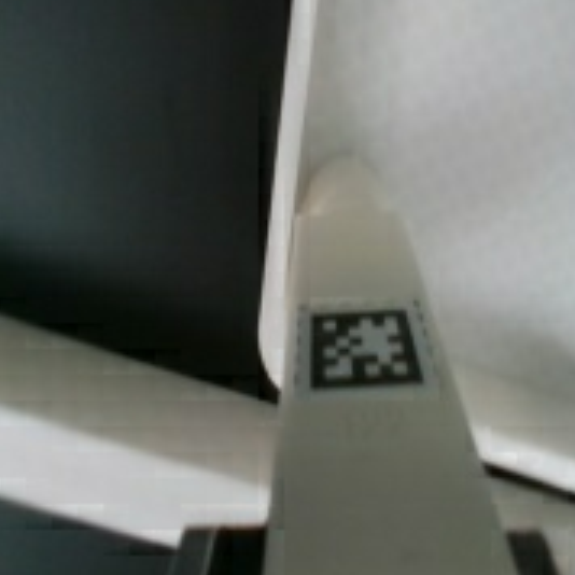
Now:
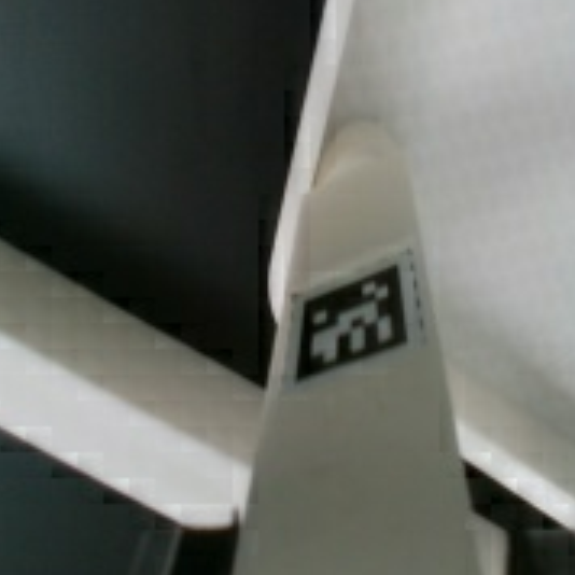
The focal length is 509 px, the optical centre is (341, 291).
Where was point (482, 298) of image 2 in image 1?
[476, 289]
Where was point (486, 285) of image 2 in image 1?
[478, 276]
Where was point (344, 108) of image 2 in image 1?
[316, 153]
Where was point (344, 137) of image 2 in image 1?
[319, 182]
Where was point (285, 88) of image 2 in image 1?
[259, 154]
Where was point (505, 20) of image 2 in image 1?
[465, 13]
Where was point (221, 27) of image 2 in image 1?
[190, 118]
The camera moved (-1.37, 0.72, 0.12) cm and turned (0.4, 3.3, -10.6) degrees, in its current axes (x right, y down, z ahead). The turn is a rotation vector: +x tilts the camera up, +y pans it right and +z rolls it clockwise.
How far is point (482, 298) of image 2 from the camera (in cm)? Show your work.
Match in image 1: (476, 289)
Lens distortion: small
Without the rotation = (476, 289) rotated by (-0.4, -3.3, 10.6) degrees = (443, 314)
Parallax in x = 443 - 482 = -39 px
Pixels from centre = 443 - 341 = 102 px
Depth = (focal length × move right - pixels from centre × move ahead) / parallax = (509 × (-1.37) - 102 × 0.12) / (-39) = (-697.33 - 12.24) / (-39) = -709.57 / (-39) = 18.2 cm
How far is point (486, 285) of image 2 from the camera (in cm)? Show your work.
Match in image 1: (478, 276)
Lens distortion: small, but non-square pixels can throw off triangulation
Depth ≈ 18.1 cm
